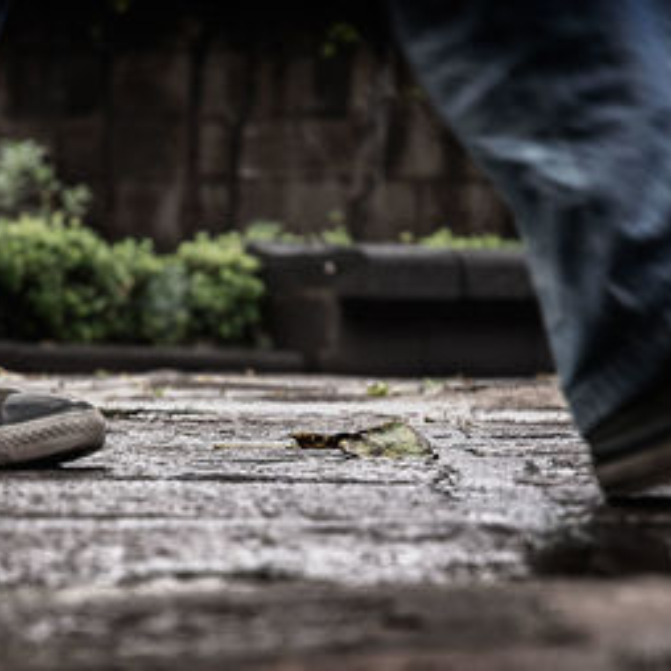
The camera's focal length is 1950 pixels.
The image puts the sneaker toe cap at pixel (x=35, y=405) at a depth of 1.4 m.
